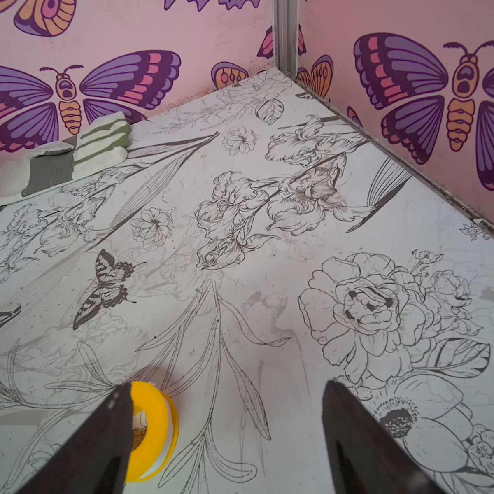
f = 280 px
distance left right from fingers to the yellow spool? -> 53 millimetres left
From the tips of the fingers, how far forward along the approach axis is the yellow spool? -> 44 millimetres
State the up/down offset of the yellow spool from the gripper's pointing line in the end effector's frame. -> 116 millimetres down
